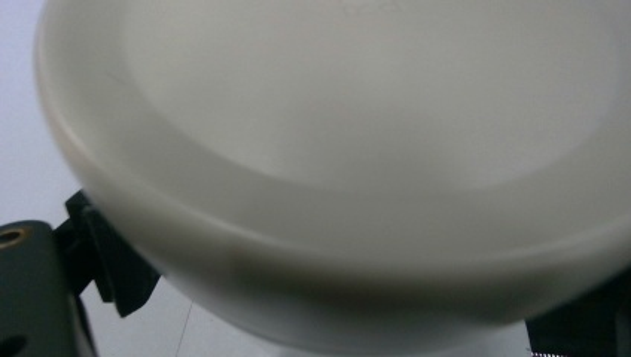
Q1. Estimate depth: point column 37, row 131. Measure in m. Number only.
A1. 0.251

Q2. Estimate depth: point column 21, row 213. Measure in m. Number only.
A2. 0.214

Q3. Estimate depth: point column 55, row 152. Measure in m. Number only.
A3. 0.241

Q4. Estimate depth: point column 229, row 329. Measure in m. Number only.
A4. 0.186

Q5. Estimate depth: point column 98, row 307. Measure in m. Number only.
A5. 0.187

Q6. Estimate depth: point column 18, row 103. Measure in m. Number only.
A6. 0.265

